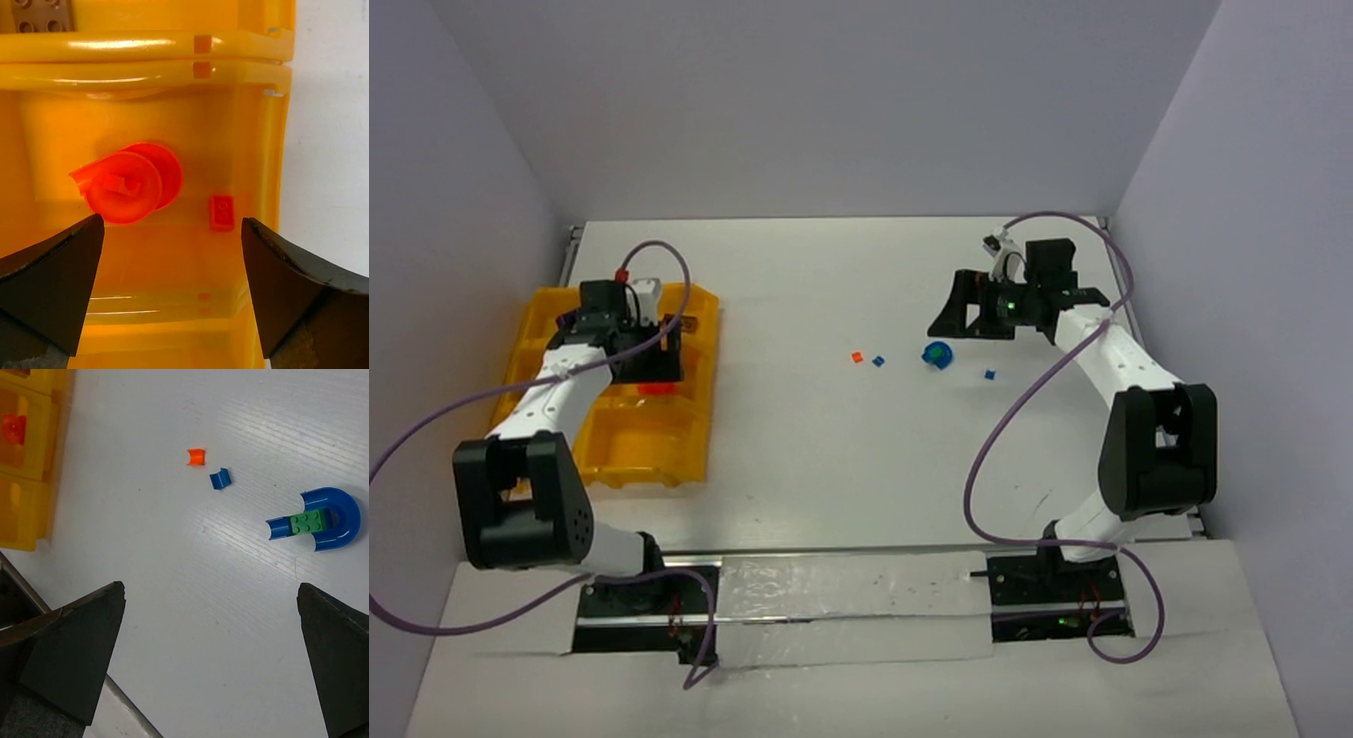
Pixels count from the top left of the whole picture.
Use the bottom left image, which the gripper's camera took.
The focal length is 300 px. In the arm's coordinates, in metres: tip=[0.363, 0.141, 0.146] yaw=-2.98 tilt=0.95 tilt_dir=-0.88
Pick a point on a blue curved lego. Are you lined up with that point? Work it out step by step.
Blue curved lego: at (340, 520)
Spot straight below the gripper: (306, 561)
Error right in the picture ≈ 0.030 m
Error up in the picture ≈ 0.035 m
Picture right, in the arm's axes = (cos(yaw), sin(yaw)) = (cos(-2.98), sin(-2.98)) = (-0.987, -0.161)
Picture up, in the arm's axes = (-sin(yaw), cos(yaw)) = (0.161, -0.987)
Move = error right × picture right + error up × picture up = 0.030 × (-0.987, -0.161) + 0.035 × (0.161, -0.987) = (-0.024, -0.039) m
Target = tip + move = (0.363, 0.141) + (-0.024, -0.039) = (0.339, 0.102) m
Length of the move = √((-0.024)² + (-0.039)²) = 0.046 m
Lined up (within 0.02 m)? 0.046 ≥ 0.02, so no
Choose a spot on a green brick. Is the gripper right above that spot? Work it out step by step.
Green brick: at (307, 523)
Spot straight below the gripper: (306, 561)
Error right in the picture ≈ 0.010 m
Error up in the picture ≈ 0.033 m
Picture right, in the arm's axes = (cos(yaw), sin(yaw)) = (cos(-2.98), sin(-2.98)) = (-0.987, -0.161)
Picture up, in the arm's axes = (-sin(yaw), cos(yaw)) = (0.161, -0.987)
Move = error right × picture right + error up × picture up = 0.010 × (-0.987, -0.161) + 0.033 × (0.161, -0.987) = (-0.005, -0.034) m
Target = tip + move = (0.363, 0.141) + (-0.005, -0.034) = (0.358, 0.107) m
Length of the move = √((-0.005)² + (-0.034)²) = 0.034 m
Lined up (within 0.02 m)? 0.034 ≥ 0.02, so no
